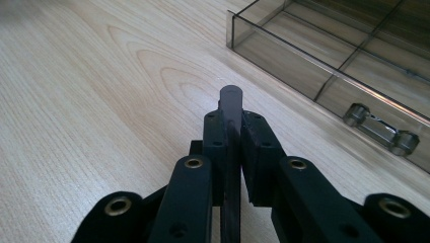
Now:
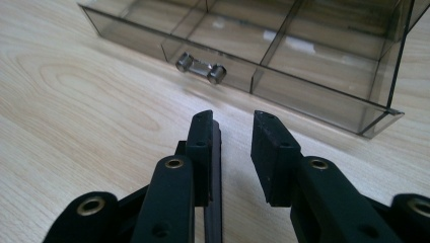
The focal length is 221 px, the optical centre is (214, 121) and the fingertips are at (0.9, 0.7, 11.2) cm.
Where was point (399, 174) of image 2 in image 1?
out of view
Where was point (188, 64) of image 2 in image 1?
[362, 118]
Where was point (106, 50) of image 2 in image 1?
[237, 66]
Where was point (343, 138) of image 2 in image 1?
out of view
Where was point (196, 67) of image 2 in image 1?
[370, 125]
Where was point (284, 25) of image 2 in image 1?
out of view
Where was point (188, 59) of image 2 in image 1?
[363, 112]
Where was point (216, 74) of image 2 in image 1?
[408, 146]
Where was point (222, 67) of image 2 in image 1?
[414, 137]
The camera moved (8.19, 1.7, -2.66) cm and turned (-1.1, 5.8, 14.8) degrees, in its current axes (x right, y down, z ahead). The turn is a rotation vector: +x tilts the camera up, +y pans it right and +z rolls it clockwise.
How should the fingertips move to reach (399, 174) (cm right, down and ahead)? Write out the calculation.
Same point in image 1: out of view, so can't triangulate
Estimated depth ≈ 12.2 cm
Right of the camera = (x - centre x) * depth / focal length = (399 - 214) * 12.2 / 221 = 10.2 cm
Down from the camera = (y - centre y) * depth / focal length = (174 - 121) * 12.2 / 221 = 2.9 cm
Offset = (right, down, depth) - fingertips = (10.2, 2.9, 12.2) - (0.9, 0.7, 11.2) = (9.3, 2.2, 1.0) cm
Would the fingertips close on that exact spot? no
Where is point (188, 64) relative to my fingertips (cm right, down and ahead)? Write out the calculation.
Same point in image 1: (362, 118)
Lens distortion: small
Corrected for the turn = (362, 118) rotated by (1.1, -5.8, -14.8) degrees = (326, 81)
Disparity in x = 326 - 188 = 138 px
Pixels from centre = 326 - 214 = 112 px
Depth = (focal length * move right - pixels from centre * move ahead) / disparity = (221 * 8.19 - 112 * (-2.66)) / 138 = (1809.99 - (-297.92)) / 138 = 2107.91 / 138 = 15.3 cm
Right of the camera = (x - centre x) * depth / focal length = (188 - 214) * 15.3 / 221 = -1.8 cm
Down from the camera = (y - centre y) * depth / focal length = (64 - 121) * 15.3 / 221 = -3.9 cm
Offset = (right, down, depth) - fingertips = (-1.8, -3.9, 15.3) - (0.9, 0.7, 11.2) = (-2.7, -4.6, 4.1) cm
Would the fingertips close on that exact spot? no
